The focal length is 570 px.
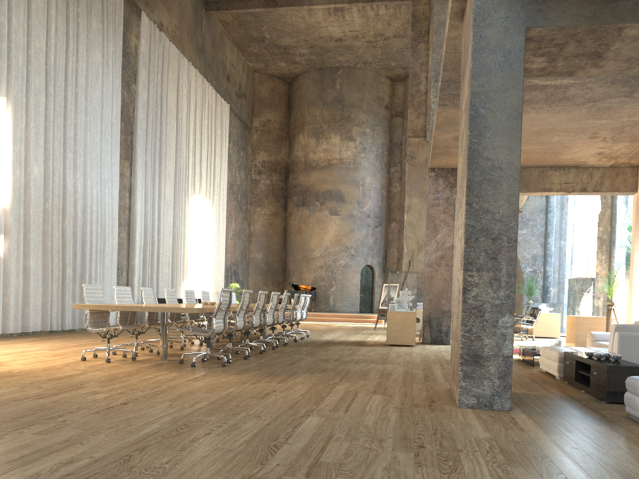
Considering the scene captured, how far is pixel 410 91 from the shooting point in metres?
20.3

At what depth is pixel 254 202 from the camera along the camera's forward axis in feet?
91.1

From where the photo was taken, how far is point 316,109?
2757 centimetres

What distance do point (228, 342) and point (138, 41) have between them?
975 cm

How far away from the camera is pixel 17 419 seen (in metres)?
3.90

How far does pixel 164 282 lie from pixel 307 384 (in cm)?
1260

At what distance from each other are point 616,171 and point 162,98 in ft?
41.0

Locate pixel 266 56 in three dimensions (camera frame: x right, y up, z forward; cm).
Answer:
(-233, 797, 2656)

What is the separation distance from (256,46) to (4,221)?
55.4 feet

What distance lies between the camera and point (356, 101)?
89.7 feet

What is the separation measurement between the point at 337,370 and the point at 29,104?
8.57m

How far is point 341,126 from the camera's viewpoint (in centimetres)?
2717

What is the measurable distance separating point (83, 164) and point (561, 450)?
41.3 feet

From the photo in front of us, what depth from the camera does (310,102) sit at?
91.2ft

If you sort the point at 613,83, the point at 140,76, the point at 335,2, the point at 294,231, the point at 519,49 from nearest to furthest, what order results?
the point at 519,49, the point at 613,83, the point at 140,76, the point at 335,2, the point at 294,231

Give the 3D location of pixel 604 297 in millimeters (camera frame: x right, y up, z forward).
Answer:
(27539, -5593, 55231)

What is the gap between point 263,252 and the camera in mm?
27736

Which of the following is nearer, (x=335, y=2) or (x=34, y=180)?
(x=34, y=180)

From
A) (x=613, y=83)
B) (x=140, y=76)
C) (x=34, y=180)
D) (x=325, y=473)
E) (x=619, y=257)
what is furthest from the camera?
(x=619, y=257)

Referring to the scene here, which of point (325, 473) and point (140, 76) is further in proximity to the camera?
point (140, 76)

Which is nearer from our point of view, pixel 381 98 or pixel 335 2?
pixel 335 2

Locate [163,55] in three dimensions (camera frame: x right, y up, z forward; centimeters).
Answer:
(-465, 543, 1794)

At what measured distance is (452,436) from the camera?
378cm
